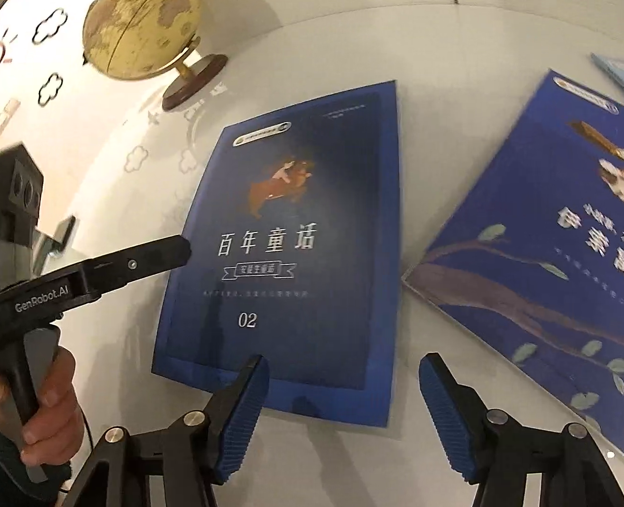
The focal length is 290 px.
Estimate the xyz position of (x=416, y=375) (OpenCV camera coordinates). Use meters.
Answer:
(0.044, 0.051, 0.110)

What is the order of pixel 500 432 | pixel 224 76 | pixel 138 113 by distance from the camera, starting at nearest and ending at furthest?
1. pixel 500 432
2. pixel 224 76
3. pixel 138 113

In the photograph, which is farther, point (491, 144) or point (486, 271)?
point (491, 144)

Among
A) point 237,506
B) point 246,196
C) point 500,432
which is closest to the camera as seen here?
point 500,432

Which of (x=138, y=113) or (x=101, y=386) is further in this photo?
(x=138, y=113)

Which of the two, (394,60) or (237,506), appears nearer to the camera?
(237,506)

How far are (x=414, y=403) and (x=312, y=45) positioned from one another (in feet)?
1.23

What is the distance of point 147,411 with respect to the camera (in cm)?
16.4

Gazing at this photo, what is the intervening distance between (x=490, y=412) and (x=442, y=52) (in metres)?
0.28

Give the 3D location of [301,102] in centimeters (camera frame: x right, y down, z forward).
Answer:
(-1.2, -13.2, 23.2)

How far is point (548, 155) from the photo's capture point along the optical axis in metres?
0.12

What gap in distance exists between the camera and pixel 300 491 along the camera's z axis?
0.11 meters

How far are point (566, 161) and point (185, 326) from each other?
257mm

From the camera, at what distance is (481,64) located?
17.6 centimetres

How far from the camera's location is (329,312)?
13.7 cm

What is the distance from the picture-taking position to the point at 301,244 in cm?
16.1

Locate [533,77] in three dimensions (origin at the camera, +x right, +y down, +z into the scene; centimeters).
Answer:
(16.8, -14.8, 15.1)

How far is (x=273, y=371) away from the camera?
0.14 metres

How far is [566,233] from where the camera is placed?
10.3cm

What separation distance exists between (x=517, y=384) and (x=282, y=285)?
0.12m

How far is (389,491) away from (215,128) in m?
0.33

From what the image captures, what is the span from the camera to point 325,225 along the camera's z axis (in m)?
0.16

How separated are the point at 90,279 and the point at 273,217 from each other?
112 millimetres
